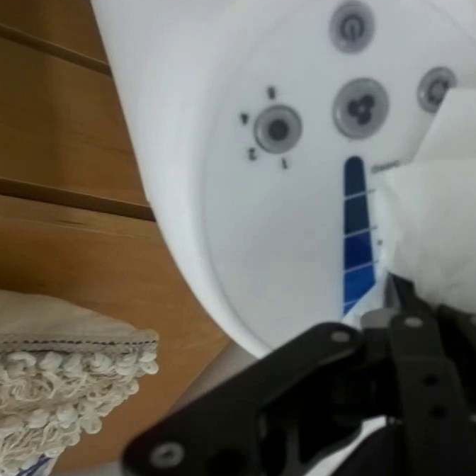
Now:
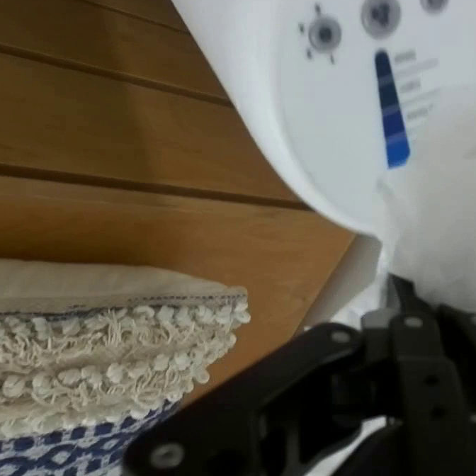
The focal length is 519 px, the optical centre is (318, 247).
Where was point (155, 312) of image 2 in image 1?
[37, 360]
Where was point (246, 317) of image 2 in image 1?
[153, 368]
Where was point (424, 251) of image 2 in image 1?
moved
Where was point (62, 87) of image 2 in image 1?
out of view
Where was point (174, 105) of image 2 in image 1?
[107, 91]
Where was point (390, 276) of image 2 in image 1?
on the gripper
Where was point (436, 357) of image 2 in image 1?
on the gripper
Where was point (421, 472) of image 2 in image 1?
on the gripper
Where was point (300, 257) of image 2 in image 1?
hidden
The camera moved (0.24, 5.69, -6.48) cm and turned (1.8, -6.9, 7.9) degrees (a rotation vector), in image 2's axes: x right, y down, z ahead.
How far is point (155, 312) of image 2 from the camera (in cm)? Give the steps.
In image 1: (37, 360)
Lens distortion: small
Corrected for the turn = (37, 360) rotated by (-1.8, 6.9, -7.9) degrees = (129, 402)
Disparity in y = 402 - 312 = 90 px
Pixels from centre = 402 - 247 = 155 px
Depth = (focal length * move down - pixels from centre * move ahead) / disparity = (519 * 5.69 - 155 * (-6.48)) / 90 = (2953.11 - (-1004.4)) / 90 = 3957.51 / 90 = 44.0 cm
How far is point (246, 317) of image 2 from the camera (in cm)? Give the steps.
In image 1: (153, 368)
Lens distortion: small
Corrected for the turn = (153, 368) rotated by (-1.8, 6.9, -7.9) degrees = (237, 399)
Disparity in y = 399 - 317 = 82 px
Pixels from centre = 399 - 247 = 152 px
Depth = (focal length * move down - pixels from centre * move ahead) / disparity = (519 * 5.69 - 152 * (-6.48)) / 82 = (2953.11 - (-984.96)) / 82 = 3938.07 / 82 = 48.0 cm
